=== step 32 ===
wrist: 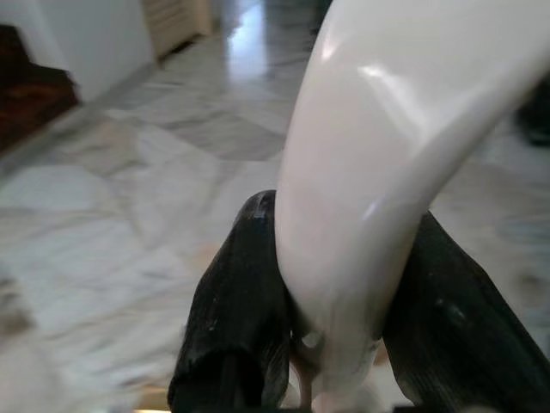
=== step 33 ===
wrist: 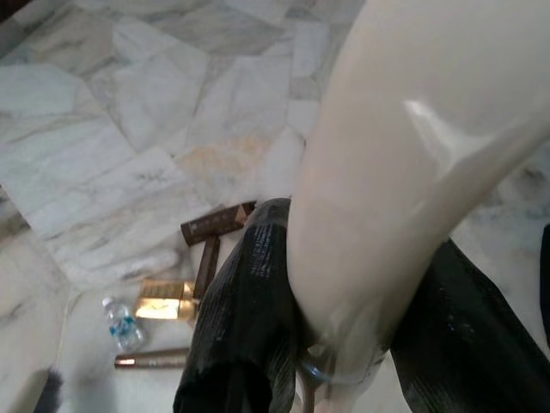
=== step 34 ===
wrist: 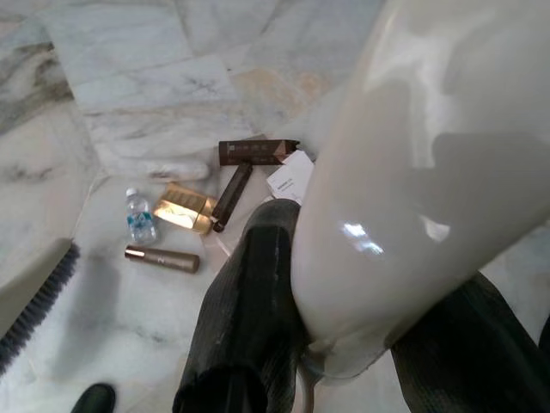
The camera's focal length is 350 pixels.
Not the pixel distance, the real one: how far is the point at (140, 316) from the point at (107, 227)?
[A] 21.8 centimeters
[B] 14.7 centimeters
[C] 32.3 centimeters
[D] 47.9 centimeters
A
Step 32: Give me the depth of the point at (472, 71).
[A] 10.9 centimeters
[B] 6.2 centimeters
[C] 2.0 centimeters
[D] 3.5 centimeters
B
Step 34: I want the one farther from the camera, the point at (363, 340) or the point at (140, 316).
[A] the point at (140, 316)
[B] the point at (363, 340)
A
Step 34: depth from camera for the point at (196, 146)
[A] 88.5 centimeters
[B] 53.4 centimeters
A
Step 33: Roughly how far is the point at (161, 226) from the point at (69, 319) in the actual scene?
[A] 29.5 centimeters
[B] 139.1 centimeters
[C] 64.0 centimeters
A
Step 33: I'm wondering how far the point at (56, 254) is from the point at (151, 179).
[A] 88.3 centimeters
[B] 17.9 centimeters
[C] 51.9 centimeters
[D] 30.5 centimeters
D
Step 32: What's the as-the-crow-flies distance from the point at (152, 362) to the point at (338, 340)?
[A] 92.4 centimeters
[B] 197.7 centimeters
A
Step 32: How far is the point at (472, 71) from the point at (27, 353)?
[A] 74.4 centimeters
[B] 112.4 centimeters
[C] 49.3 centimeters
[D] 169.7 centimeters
B
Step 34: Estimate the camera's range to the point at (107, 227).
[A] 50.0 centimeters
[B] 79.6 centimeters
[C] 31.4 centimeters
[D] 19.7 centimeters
B
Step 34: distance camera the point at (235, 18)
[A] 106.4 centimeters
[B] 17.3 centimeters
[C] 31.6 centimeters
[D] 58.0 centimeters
A
